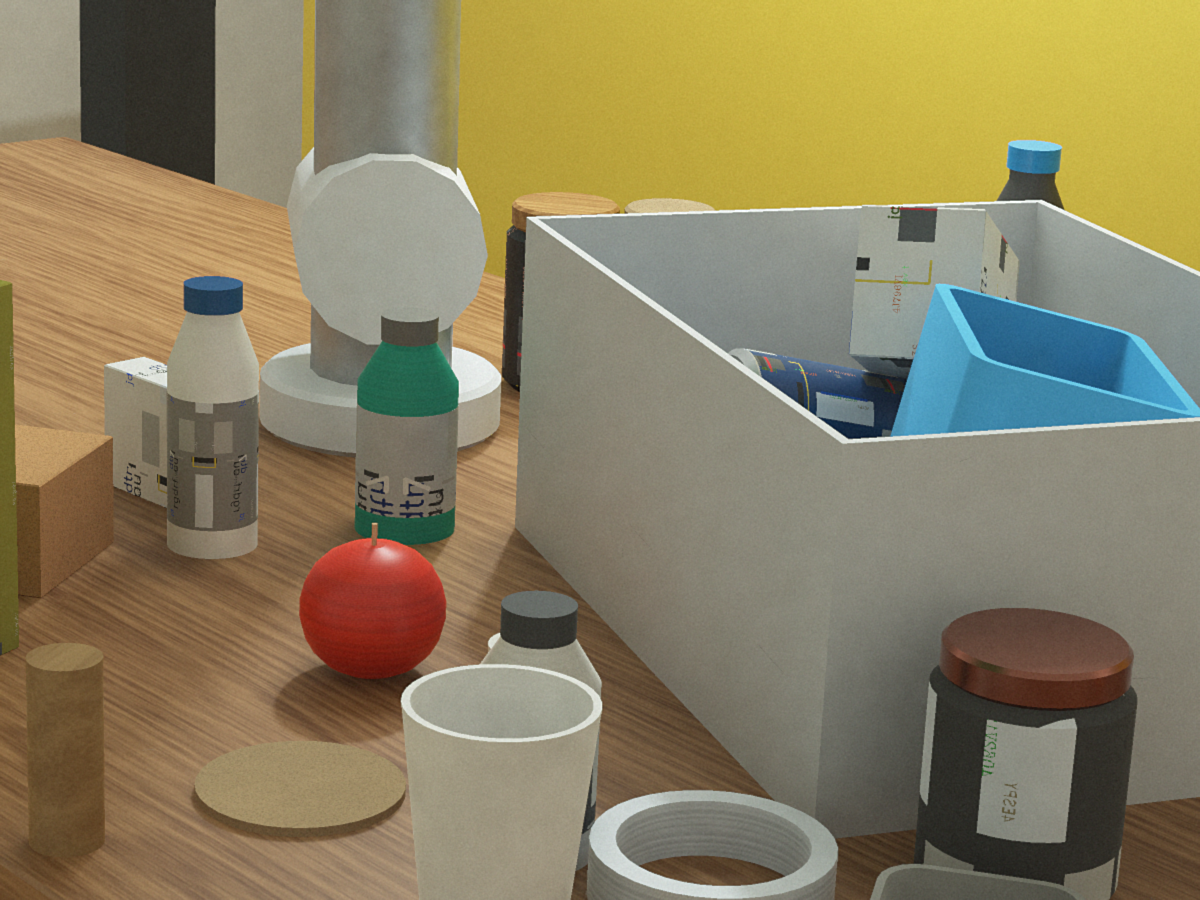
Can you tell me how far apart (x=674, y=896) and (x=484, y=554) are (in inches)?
17.38

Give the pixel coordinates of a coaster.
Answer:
(300, 788)

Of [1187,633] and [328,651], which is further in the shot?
[328,651]

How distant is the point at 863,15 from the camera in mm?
2074

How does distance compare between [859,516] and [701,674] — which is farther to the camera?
[701,674]

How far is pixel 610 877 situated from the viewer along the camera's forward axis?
41.31 inches

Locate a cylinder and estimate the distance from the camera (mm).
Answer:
(65,749), 1077 mm

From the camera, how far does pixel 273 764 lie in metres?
1.174

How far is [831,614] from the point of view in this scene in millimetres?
1106

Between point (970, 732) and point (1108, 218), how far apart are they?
946mm

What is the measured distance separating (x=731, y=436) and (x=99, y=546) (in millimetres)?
391

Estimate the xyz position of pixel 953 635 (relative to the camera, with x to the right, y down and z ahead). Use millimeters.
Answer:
(137, 72, 1075)

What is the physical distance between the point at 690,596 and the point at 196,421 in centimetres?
29.8

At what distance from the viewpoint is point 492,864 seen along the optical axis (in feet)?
3.230

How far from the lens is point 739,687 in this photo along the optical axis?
1201mm

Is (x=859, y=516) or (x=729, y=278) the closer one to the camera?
(x=859, y=516)

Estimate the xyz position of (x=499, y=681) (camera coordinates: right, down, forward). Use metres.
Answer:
(-0.037, 0.086, 1.032)

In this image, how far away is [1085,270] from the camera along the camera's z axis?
149.1cm

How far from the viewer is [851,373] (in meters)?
1.383
